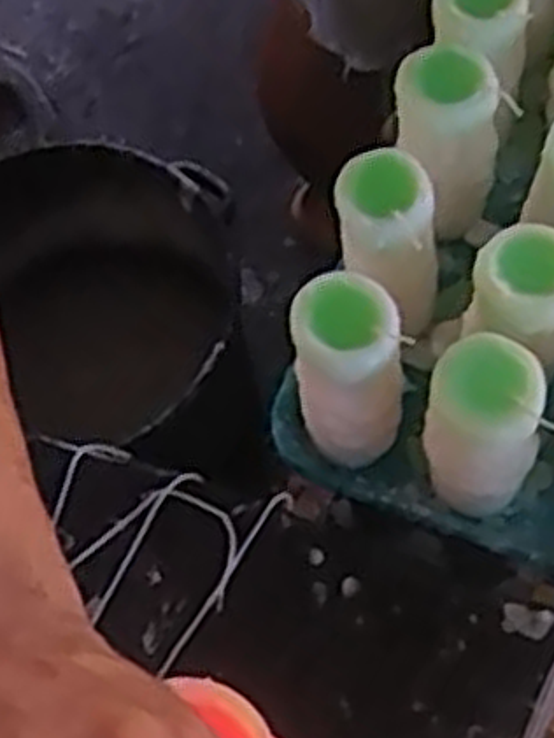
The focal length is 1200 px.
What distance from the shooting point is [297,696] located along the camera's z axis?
1.815ft

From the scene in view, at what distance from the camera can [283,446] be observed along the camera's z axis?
64.6cm

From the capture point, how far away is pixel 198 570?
1.899 ft

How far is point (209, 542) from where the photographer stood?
1.891 ft

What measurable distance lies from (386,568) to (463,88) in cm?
24.9

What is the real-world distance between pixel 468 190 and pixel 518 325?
12.5 cm

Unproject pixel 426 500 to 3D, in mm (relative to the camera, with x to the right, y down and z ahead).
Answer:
(79, 69, 624)

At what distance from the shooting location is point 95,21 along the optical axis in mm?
1818

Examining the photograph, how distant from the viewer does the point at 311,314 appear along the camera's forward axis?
56.1 centimetres

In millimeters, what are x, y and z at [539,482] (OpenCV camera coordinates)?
(139, 60, 629)

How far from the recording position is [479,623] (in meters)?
0.56

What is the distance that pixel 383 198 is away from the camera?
0.59 metres

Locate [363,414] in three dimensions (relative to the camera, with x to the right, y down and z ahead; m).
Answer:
(0.042, 0.022, 0.579)

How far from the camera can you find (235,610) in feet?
1.87
